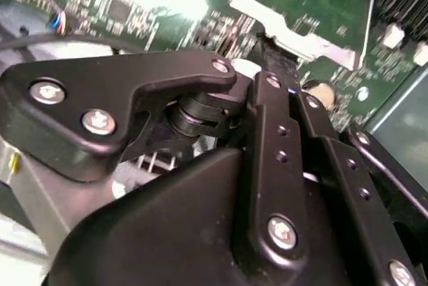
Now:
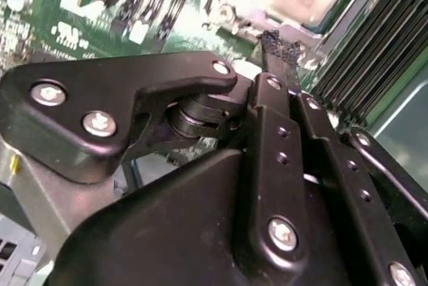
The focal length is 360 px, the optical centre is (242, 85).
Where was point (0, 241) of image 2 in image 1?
hidden
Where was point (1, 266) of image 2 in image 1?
hidden
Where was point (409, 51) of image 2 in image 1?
out of view
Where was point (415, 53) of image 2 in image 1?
out of view
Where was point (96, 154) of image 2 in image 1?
on the gripper
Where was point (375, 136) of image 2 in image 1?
out of view
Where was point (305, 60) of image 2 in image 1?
out of view
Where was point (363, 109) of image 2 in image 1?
out of view
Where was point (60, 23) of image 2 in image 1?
out of view
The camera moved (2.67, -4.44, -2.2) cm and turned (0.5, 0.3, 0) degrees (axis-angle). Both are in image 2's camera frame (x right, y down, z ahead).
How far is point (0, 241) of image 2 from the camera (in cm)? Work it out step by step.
Match in image 1: hidden, so can't triangulate
Depth ~ 20.7 cm
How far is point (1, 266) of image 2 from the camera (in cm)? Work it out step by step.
Match in image 1: hidden, so can't triangulate
Depth ~ 19.8 cm
